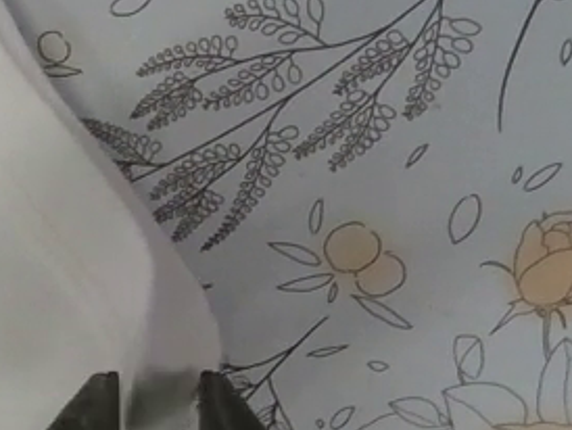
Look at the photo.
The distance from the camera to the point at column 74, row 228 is 15.7 centimetres.
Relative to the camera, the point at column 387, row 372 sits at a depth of 17.0 centimetres.
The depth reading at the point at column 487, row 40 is 15.1 centimetres.
